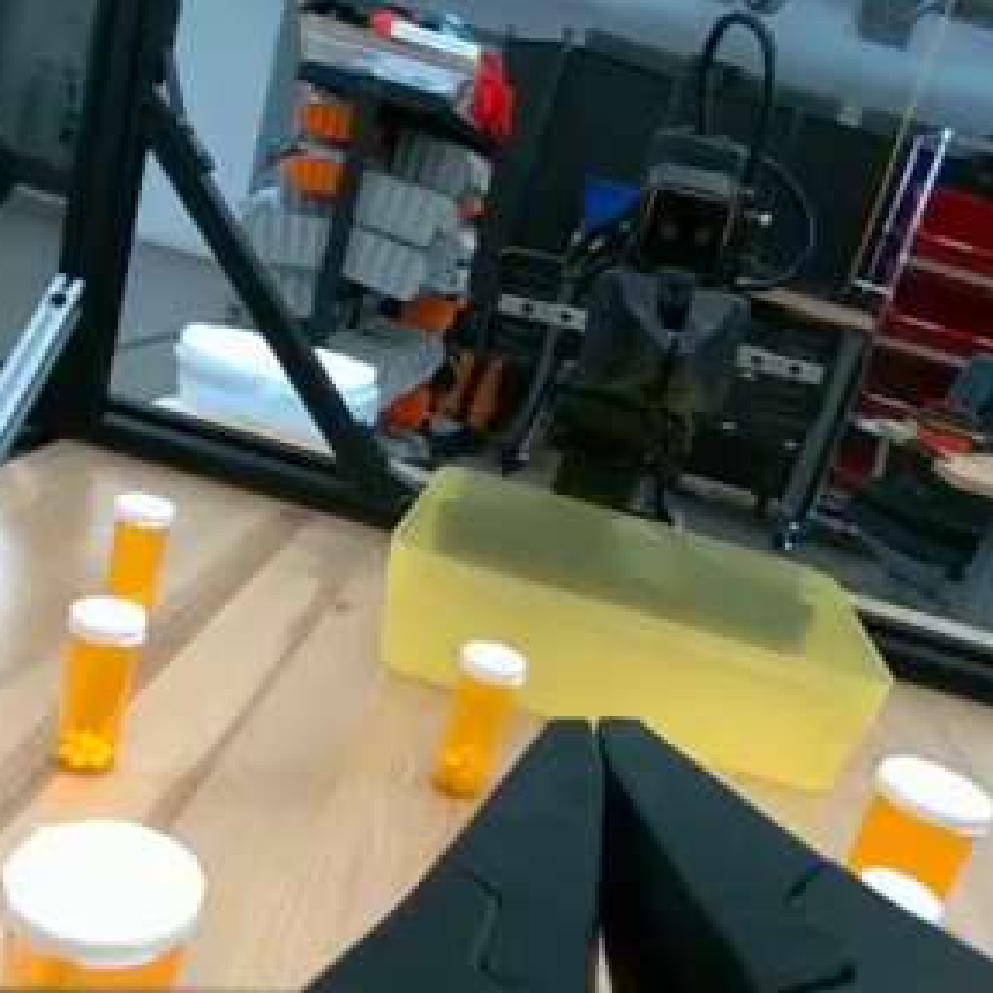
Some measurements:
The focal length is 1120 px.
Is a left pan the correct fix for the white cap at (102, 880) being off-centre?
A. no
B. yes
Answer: B. yes
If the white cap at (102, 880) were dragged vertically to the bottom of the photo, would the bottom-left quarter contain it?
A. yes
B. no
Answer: A. yes
